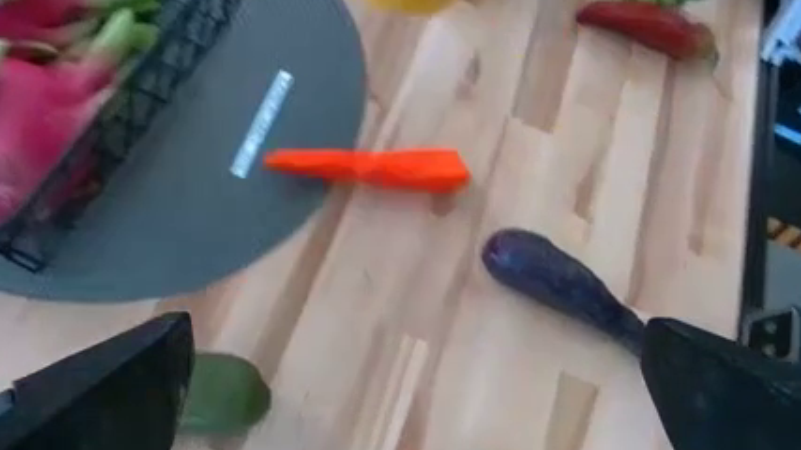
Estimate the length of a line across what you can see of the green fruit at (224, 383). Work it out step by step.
True size ≈ 4.3 cm
Opposite edges: (224, 355), (224, 434)
Size in pixels = 434 - 355 = 79 px
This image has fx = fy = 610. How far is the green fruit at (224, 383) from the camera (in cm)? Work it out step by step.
Distance = focal length · true size / size in pixels = 610 · 4.3 / 79 = 33.2 cm
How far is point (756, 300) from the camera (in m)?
0.485
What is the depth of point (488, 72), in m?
0.519
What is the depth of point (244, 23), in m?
0.482
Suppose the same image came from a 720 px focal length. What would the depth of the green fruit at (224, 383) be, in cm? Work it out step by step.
Distance = focal length · true size / size in pixels = 720 · 4.3 / 79 = 39.2 cm
